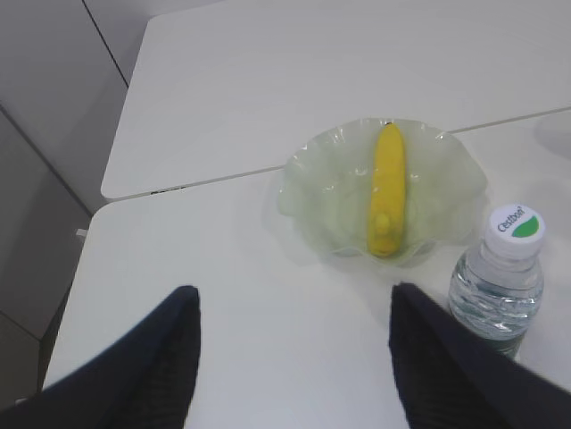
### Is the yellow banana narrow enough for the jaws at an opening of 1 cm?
no

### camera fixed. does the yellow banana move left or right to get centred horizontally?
left

